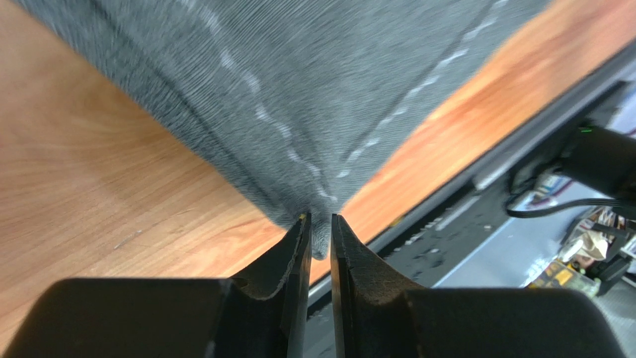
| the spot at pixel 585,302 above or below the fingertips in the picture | below |
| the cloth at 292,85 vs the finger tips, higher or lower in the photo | higher |
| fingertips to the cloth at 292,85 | 6 centimeters |
